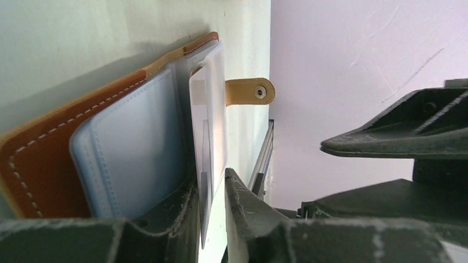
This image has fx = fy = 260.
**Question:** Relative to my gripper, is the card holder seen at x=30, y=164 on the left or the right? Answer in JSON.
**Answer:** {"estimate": "left"}

